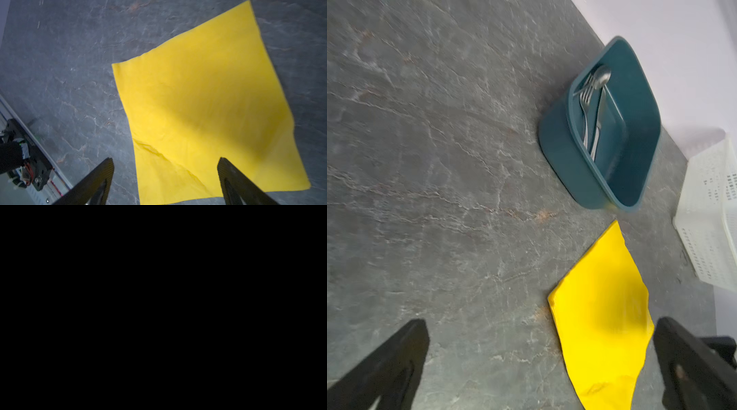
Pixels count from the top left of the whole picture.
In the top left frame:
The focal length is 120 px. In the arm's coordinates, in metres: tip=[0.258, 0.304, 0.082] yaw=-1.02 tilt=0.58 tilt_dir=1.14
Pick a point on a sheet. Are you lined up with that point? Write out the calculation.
Sheet: at (203, 106)
Spot straight below the gripper: (180, 138)
Offset right in the image ≈ 0.030 m
Offset up in the image ≈ 0.041 m
Image right, in the arm's axes = (cos(yaw), sin(yaw)) = (cos(-1.02), sin(-1.02)) = (0.523, -0.852)
Image up, in the arm's axes = (-sin(yaw), cos(yaw)) = (0.852, 0.523)
Move = offset right * image right + offset up * image up = 0.030 * (0.523, -0.852) + 0.041 * (0.852, 0.523) = (0.051, -0.004) m
Goal = tip + move = (0.258, 0.304) + (0.051, -0.004) = (0.309, 0.300) m
Distance to move = sqrt(0.051^2 + (-0.004)^2) = 0.051 m
Lined up (within 0.02 m)? 0.051 >= 0.02, so no
